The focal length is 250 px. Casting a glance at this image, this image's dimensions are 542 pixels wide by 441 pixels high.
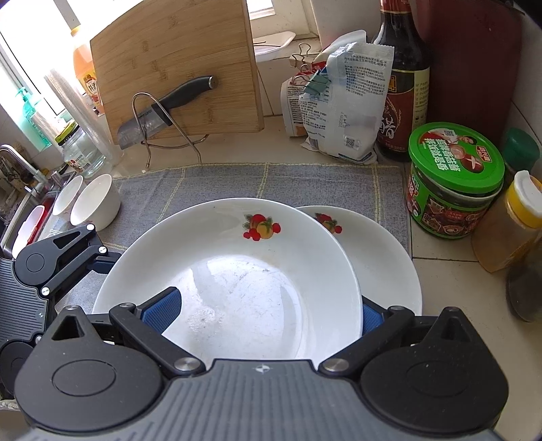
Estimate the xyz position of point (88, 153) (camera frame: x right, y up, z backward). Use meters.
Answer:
(-0.448, 0.202, -0.511)

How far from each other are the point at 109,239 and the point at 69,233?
0.225m

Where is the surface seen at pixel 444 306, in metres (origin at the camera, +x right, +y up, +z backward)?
(0.169, -0.069, -0.182)

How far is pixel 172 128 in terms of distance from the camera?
1.191 ft

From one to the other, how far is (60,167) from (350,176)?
98.1 centimetres

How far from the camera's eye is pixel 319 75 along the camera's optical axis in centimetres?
23.4

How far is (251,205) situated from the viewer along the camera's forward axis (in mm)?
168

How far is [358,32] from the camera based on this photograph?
8.62 inches

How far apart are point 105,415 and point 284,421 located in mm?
36

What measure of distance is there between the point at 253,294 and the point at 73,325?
0.356 feet

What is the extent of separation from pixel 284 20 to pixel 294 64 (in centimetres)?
15.2

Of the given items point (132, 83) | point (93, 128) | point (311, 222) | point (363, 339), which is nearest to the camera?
point (363, 339)

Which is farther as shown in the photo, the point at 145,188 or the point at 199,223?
the point at 145,188

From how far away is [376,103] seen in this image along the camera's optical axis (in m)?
0.218

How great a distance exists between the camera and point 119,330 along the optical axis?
0.255 feet

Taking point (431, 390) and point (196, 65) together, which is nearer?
point (431, 390)

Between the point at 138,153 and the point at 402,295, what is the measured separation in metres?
0.565

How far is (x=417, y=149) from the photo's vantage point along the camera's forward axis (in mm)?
191

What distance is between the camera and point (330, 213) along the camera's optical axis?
22.8 cm

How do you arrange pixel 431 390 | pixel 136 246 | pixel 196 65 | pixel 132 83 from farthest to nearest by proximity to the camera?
1. pixel 132 83
2. pixel 196 65
3. pixel 136 246
4. pixel 431 390

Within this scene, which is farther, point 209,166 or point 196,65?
point 209,166

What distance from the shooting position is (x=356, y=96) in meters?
0.229

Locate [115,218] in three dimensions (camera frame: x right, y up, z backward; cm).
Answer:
(-26.6, 2.5, -39.7)
